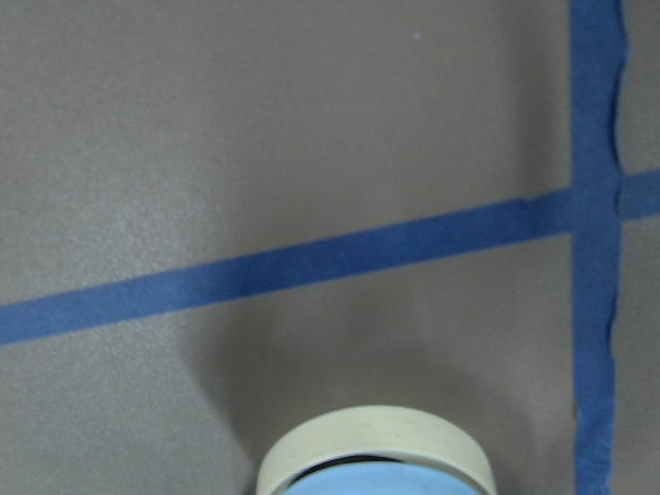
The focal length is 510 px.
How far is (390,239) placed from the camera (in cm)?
12.0

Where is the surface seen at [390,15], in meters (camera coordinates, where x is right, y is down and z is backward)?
(0.012, -0.045, -0.098)

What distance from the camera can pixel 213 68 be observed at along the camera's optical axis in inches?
4.05

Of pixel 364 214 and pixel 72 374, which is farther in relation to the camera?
pixel 72 374

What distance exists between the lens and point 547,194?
0.377ft

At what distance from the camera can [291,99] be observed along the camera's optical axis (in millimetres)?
105

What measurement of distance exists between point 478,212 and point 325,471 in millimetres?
69

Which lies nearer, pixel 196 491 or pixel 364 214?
pixel 364 214

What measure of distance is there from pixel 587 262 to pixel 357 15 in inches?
3.12

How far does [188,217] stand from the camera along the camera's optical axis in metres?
0.118

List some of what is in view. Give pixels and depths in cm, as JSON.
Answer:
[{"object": "bell", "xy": [375, 486], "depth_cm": 10.9}]

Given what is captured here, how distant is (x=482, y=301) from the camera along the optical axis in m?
0.128

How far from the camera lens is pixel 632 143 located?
0.109 metres

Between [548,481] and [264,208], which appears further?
[548,481]

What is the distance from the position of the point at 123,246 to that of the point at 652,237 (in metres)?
0.126

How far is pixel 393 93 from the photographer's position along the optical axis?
0.344ft

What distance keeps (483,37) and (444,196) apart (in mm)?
34

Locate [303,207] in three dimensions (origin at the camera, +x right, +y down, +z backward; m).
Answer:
(-0.006, -0.009, -0.117)
